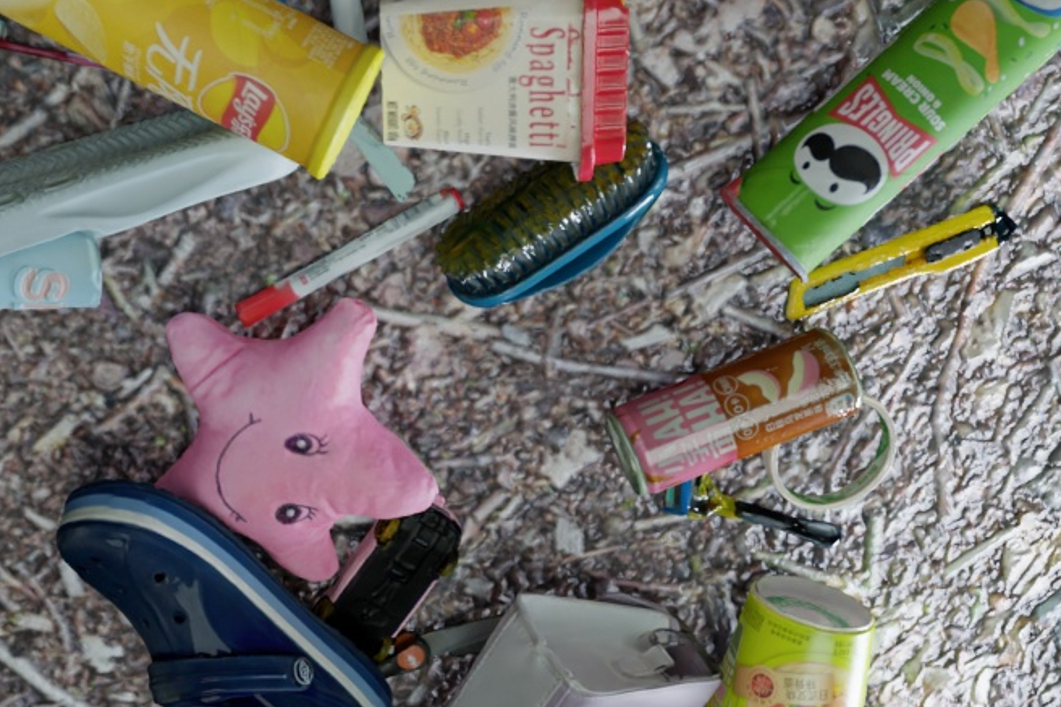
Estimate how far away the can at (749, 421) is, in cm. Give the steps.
Edges: (619, 458), (853, 365)
Real size across the line of sight: about 15.4 cm
Size in pixels = sqrt((853 - 619)^2 + (458 - 365)^2) = 252 px
Focal length: about 1480 px
Depth = focal length * real size / size in pixels = 1480 * 15.4 / 252 = 90.4 cm
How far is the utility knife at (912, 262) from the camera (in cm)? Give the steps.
Edges: (785, 308), (1013, 220)
Real size across the line of sight: about 15.0 cm
Size in pixels = sqrt((1013 - 785)^2 + (308 - 220)^2) = 244 px
Depth = focal length * real size / size in pixels = 1480 * 15.0 / 244 = 91.0 cm
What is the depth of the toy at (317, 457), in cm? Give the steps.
Edges: (156, 486), (439, 486)
Real size across the line of sight: about 16.3 cm
Size in pixels = 439 - 156 = 283 px
Depth = focal length * real size / size in pixels = 1480 * 16.3 / 283 = 85.2 cm
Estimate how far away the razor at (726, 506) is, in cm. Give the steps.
Edges: (664, 491), (841, 527)
Real size across the line of sight: about 11.7 cm
Size in pixels = sqrt((841 - 664)^2 + (527 - 491)^2) = 181 px
Depth = focal length * real size / size in pixels = 1480 * 11.7 / 181 = 95.7 cm
